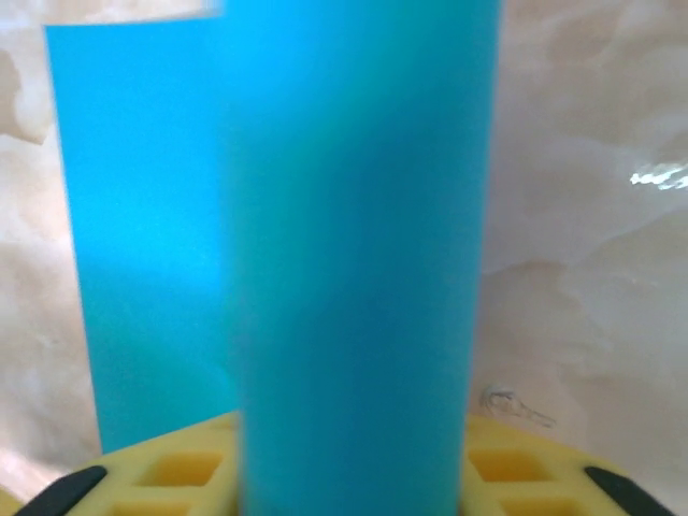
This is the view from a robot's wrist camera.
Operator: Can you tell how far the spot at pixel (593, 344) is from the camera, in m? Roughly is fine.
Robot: Roughly 0.08 m
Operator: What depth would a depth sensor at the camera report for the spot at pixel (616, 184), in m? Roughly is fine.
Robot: Roughly 0.07 m
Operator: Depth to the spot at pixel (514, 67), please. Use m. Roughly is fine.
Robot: Roughly 0.07 m
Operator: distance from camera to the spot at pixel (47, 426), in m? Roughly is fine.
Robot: Roughly 0.15 m
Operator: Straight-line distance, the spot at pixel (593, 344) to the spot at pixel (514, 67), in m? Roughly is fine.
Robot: Roughly 0.05 m
